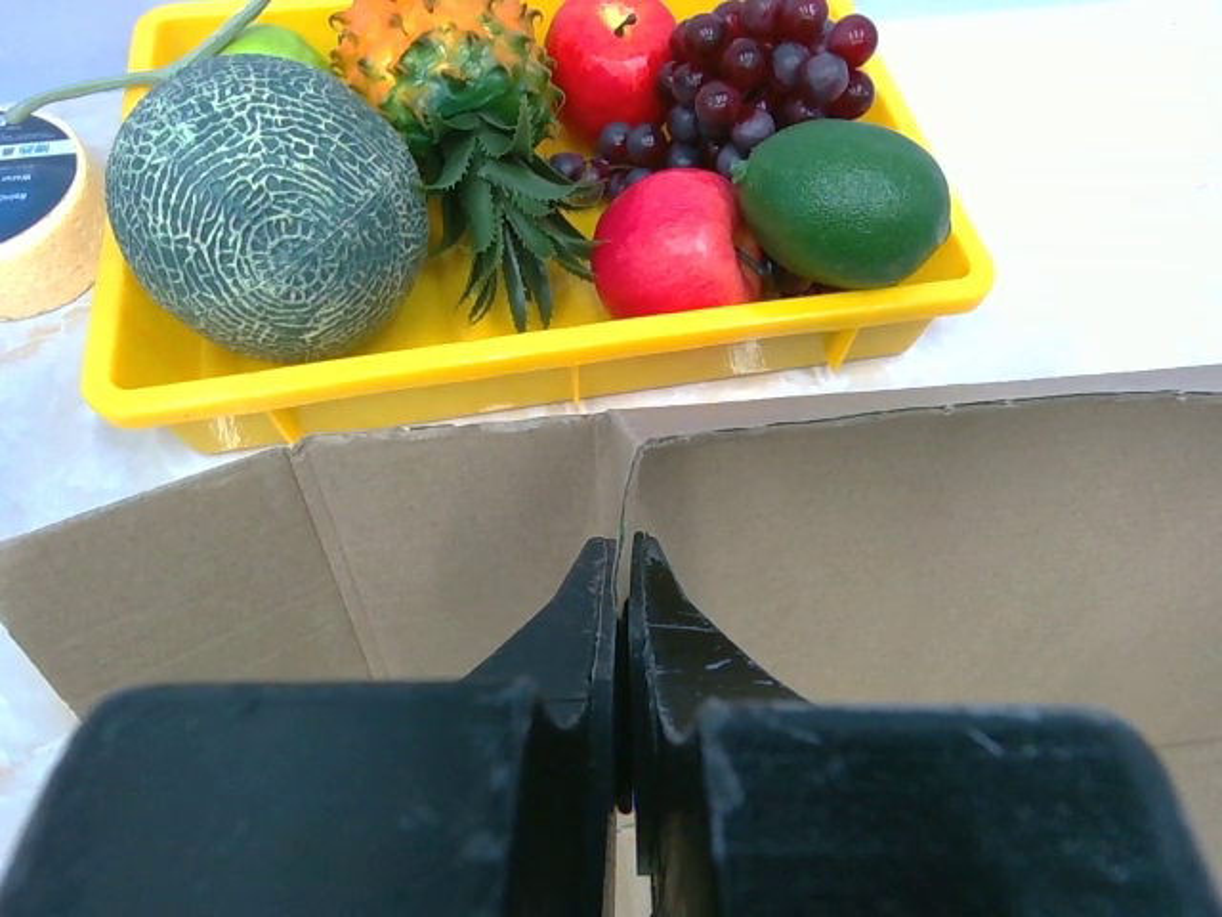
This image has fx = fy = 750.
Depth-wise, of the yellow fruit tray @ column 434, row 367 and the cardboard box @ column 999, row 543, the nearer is the cardboard box.
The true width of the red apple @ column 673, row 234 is 6.6 centimetres.
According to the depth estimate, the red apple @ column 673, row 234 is 30.3 centimetres from the camera.
